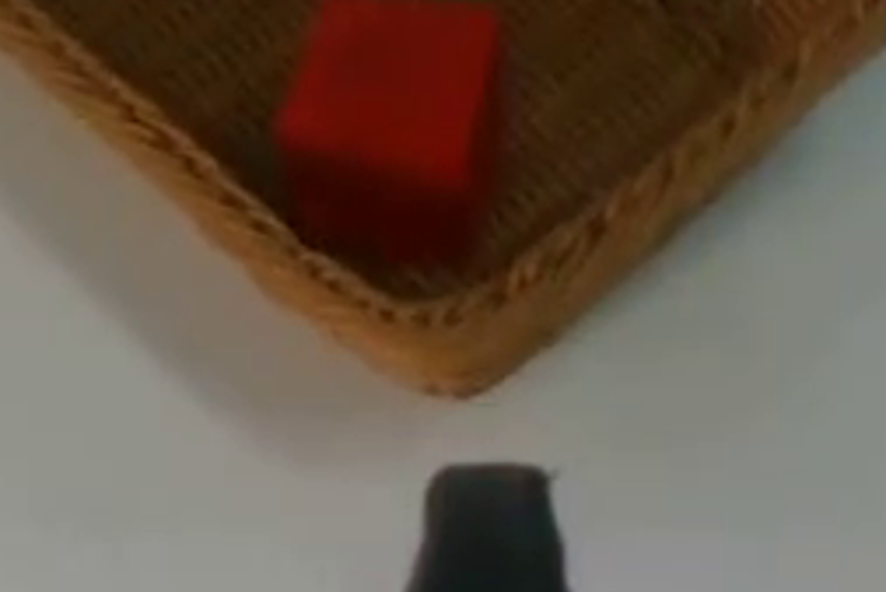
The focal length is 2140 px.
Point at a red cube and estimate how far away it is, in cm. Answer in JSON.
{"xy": [386, 124], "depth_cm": 53.0}
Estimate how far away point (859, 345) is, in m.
0.552
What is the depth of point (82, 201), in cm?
60.1
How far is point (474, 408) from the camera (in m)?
0.547
